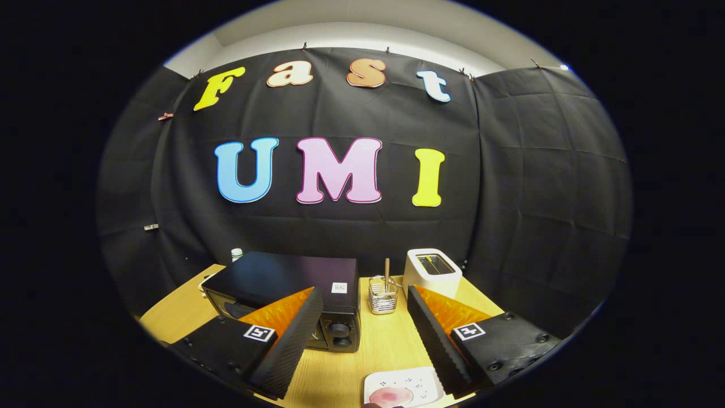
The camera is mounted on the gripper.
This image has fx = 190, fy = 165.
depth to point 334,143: 76.4 centimeters
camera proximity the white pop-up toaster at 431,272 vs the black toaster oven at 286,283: the black toaster oven
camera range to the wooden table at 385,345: 31.9 centimeters
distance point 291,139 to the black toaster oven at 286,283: 69.9 centimeters
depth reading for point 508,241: 75.4 centimeters
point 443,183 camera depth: 88.0 centimeters
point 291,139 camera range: 72.7 centimeters
